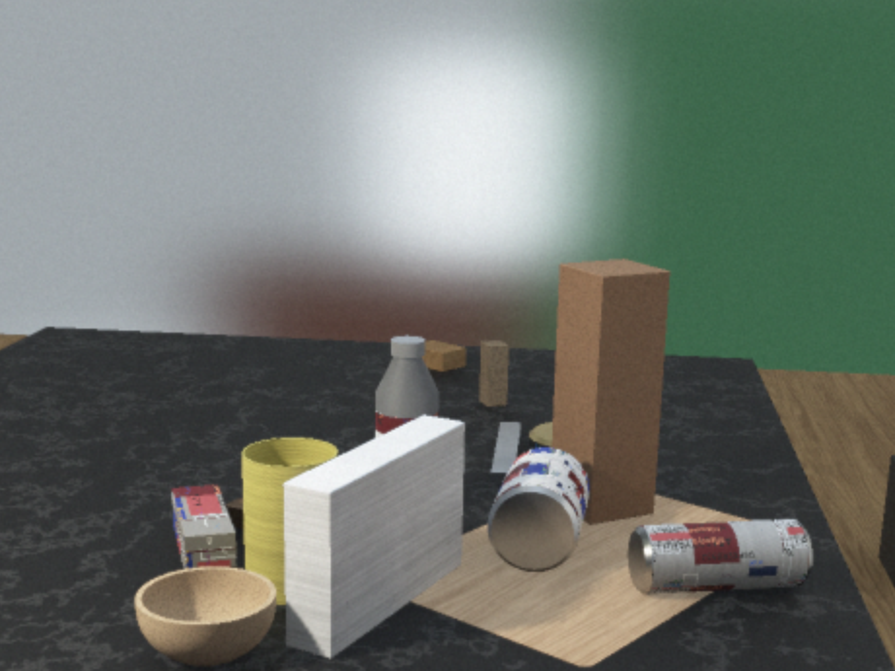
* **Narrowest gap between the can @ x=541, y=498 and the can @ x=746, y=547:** 0.039 m
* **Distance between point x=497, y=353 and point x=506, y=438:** 0.169 m
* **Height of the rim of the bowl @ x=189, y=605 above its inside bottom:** 0.039 m
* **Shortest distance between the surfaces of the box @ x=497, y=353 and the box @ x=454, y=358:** 0.144 m
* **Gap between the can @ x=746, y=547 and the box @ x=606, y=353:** 0.116 m
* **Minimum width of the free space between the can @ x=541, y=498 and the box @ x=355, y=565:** 0.020 m
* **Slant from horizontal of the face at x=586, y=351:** 90 deg
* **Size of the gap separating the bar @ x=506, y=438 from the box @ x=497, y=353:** 0.096 m
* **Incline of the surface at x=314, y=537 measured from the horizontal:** 90 deg
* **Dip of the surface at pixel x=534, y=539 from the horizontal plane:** 90 deg
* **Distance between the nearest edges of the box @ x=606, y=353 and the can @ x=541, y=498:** 0.011 m
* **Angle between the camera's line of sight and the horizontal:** 13 deg
